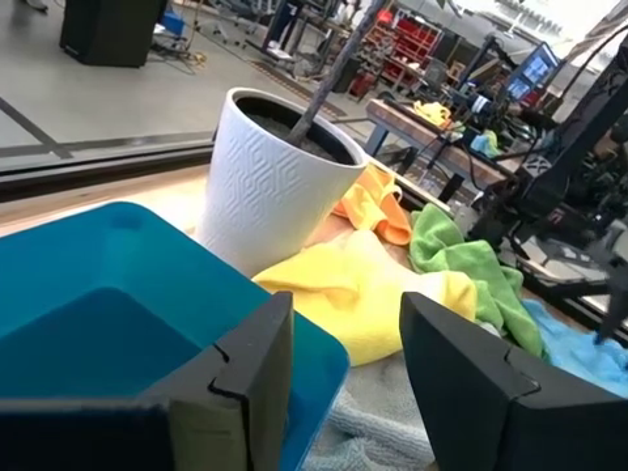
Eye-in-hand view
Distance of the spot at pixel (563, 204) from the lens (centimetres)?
about 66.7cm

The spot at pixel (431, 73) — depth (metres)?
about 4.452m

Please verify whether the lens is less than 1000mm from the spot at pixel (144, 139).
no

